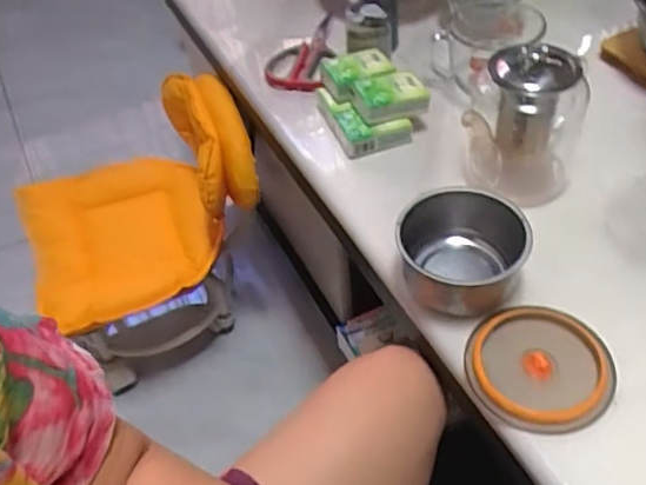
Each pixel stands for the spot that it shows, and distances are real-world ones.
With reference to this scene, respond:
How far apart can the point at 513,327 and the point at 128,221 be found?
681mm

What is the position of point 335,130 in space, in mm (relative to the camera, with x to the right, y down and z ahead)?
(15, -127, 740)

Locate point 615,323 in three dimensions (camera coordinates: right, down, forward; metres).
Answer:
(0.251, 0.069, 0.556)

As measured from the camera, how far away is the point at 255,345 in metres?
1.079

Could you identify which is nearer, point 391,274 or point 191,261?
point 391,274

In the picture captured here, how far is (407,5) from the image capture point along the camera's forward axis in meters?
0.881

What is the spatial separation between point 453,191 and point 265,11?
58.4 centimetres

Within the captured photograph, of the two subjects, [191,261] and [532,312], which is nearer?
[532,312]

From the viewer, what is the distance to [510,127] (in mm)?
610

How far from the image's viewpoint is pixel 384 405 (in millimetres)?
565

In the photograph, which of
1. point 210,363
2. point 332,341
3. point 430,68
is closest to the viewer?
point 430,68

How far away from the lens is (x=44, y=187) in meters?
1.048

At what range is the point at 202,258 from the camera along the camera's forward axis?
0.947 m

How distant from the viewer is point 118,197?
3.535 ft

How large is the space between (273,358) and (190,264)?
220 millimetres

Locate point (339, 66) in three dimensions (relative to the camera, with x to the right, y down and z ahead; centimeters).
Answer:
(1.9, -20.8, 77.2)

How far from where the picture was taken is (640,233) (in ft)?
2.011

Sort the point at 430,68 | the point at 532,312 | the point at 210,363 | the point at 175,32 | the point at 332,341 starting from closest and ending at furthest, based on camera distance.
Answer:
the point at 532,312 → the point at 430,68 → the point at 332,341 → the point at 210,363 → the point at 175,32

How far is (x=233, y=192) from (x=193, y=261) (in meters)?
0.119

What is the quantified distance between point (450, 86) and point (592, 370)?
0.396 metres

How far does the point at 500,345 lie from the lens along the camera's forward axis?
53.5 cm

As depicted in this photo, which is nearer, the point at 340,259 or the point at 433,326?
the point at 433,326

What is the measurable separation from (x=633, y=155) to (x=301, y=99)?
0.385 metres
